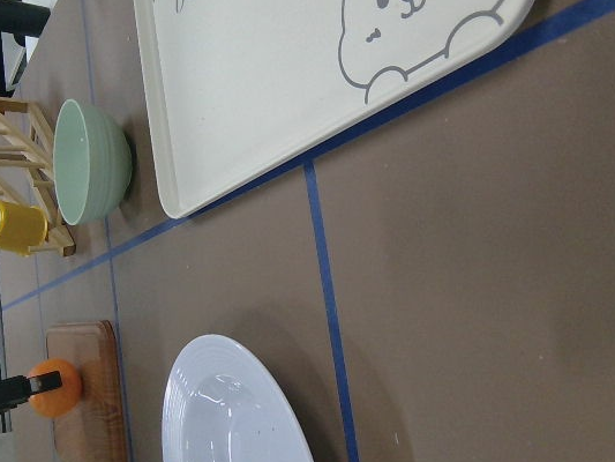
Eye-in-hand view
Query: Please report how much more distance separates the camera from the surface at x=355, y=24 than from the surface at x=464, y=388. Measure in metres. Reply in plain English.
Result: That's about 0.044 m.
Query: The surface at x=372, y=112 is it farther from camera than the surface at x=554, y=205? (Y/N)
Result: Y
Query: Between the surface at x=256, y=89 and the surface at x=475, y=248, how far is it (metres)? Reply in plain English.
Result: About 0.209 m apart.
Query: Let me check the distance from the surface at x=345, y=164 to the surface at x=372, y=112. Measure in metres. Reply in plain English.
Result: Somewhere around 0.042 m.
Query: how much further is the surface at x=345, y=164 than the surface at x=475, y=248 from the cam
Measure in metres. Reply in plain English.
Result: Approximately 0.068 m.
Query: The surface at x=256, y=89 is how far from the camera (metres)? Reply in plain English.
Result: The surface at x=256, y=89 sits about 0.386 m away.
